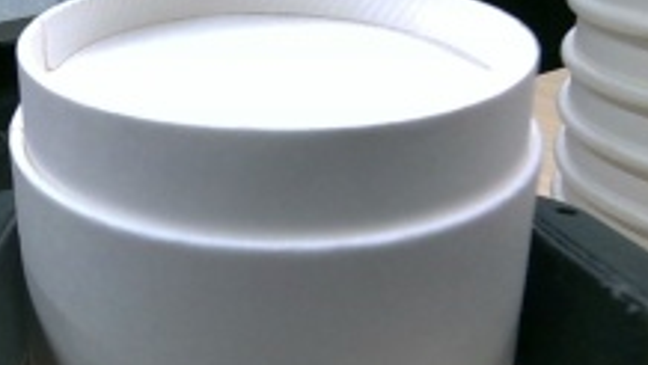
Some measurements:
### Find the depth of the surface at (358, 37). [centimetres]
The camera is 9.2 centimetres from the surface at (358, 37).

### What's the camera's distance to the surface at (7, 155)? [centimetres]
It's roughly 14.4 centimetres from the lens.

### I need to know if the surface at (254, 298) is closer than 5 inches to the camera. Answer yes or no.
Yes

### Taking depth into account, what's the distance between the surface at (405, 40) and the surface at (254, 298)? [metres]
Estimated: 0.046 metres.

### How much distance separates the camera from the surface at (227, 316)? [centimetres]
I'd estimate 6.1 centimetres.

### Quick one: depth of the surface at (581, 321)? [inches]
It's about 3.3 inches away.

